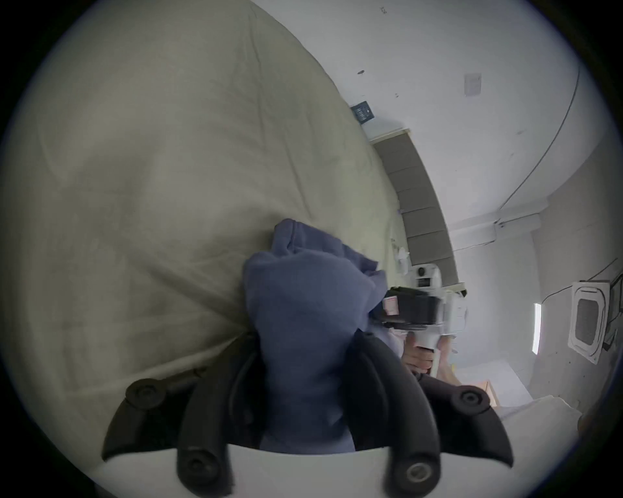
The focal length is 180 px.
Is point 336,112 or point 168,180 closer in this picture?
point 168,180

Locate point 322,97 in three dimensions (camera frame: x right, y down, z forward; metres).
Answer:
(0.024, -0.359, 0.336)

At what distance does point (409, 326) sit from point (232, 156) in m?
0.238

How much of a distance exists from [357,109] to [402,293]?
1.276m

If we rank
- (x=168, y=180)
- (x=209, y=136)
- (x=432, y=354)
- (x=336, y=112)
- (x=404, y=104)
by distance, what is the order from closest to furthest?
(x=168, y=180)
(x=209, y=136)
(x=432, y=354)
(x=336, y=112)
(x=404, y=104)

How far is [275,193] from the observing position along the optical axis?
0.416ft

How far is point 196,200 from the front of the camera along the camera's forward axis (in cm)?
7.5

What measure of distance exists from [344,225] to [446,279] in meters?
0.962

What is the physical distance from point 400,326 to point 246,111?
0.267 meters

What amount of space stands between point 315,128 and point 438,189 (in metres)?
1.985

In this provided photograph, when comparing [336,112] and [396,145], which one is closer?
[336,112]

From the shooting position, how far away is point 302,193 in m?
0.158

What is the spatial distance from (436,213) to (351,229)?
3.225 ft

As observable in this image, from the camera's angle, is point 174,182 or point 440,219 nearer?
point 174,182

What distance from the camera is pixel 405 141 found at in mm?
1079

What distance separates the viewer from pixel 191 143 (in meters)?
0.073

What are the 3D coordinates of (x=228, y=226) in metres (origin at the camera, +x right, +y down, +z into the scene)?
(-0.043, -0.012, 0.090)

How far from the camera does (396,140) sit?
1.113 m

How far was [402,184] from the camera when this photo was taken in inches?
41.65

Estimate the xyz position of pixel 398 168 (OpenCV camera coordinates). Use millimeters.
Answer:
(585, -551, 1087)

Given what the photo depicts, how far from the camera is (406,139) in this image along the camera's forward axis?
1.073 meters

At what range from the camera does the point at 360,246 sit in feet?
0.910

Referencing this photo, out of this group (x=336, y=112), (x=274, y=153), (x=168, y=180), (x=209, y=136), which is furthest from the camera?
(x=336, y=112)
